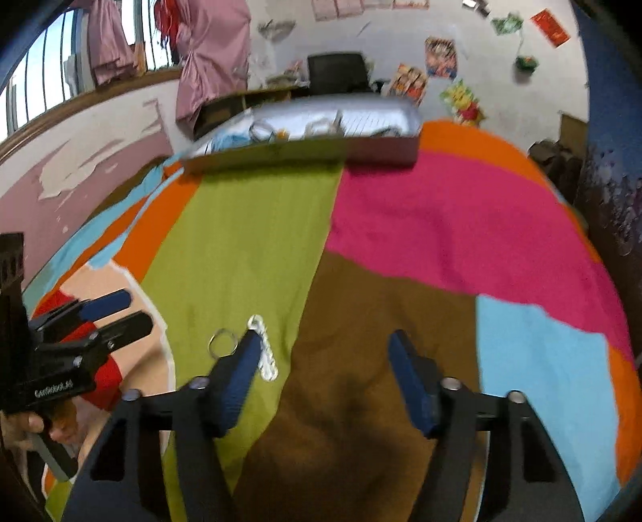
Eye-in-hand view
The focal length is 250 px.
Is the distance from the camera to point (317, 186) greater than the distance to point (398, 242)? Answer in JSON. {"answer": true}
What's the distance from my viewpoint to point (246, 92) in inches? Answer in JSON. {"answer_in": 35.6}
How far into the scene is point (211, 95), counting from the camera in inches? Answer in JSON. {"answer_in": 37.0}
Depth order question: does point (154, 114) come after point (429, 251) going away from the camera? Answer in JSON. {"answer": true}
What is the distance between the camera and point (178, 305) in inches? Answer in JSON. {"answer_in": 8.6}
